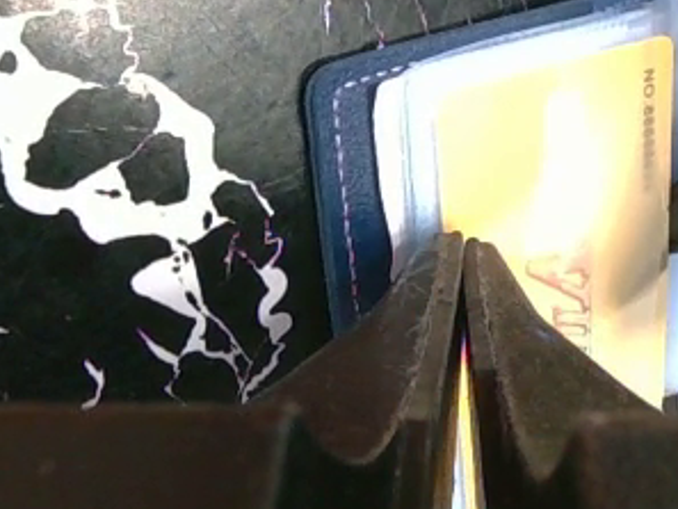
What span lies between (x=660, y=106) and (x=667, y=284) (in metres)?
0.04

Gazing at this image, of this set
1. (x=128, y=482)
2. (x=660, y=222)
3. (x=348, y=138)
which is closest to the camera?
(x=128, y=482)

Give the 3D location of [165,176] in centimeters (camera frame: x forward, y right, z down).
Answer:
(12.5, -2.3, -1.1)

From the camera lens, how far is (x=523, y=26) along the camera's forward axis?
14.9 cm

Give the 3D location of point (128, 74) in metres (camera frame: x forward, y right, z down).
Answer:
(0.117, -0.026, -0.023)

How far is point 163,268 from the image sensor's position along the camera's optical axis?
0.429 ft

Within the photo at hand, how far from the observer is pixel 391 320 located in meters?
0.11

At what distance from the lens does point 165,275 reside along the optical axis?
131 millimetres

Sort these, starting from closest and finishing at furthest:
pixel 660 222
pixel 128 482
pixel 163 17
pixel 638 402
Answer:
pixel 128 482, pixel 638 402, pixel 163 17, pixel 660 222

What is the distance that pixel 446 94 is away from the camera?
0.465 ft

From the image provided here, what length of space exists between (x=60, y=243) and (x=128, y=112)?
0.02 metres

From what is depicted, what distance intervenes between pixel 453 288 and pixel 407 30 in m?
0.04

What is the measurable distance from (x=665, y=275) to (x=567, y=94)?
5.2 cm

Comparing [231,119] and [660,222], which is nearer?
[231,119]

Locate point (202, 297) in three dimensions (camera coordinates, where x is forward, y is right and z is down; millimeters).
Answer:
(137, -20, 6)

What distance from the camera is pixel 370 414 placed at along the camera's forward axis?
3.12 inches

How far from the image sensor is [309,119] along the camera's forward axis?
134 mm

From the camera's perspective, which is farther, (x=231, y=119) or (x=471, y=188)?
(x=471, y=188)

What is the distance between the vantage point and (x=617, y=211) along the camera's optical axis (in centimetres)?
16.7

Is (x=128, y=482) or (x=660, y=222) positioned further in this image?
(x=660, y=222)

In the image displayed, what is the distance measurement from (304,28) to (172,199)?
30 mm

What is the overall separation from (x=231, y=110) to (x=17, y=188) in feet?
0.10

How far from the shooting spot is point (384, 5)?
5.28 inches
